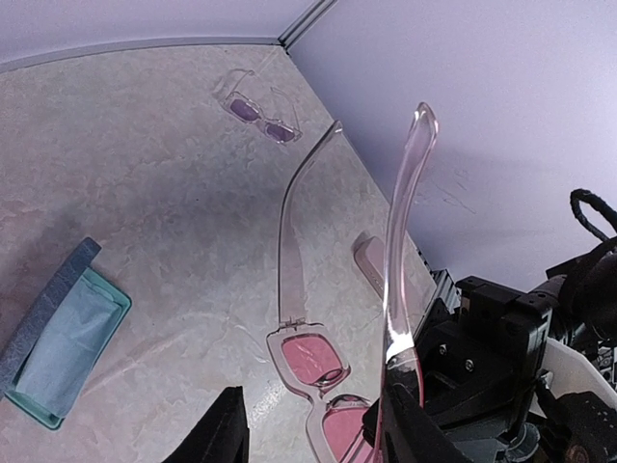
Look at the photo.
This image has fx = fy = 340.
Is the camera more than 0.6m away from the spot at x=55, y=211? Answer: nope
Could you estimate how far the spot at x=432, y=425 is from the camera? Use metres. Answer in a sentence. Answer: The camera sees the spot at x=432, y=425 at a depth of 0.07m.
Give me the range from the camera to the spot at x=243, y=89. Use metres. Answer in a sentence. Answer: The z-distance from the camera to the spot at x=243, y=89 is 0.59m.
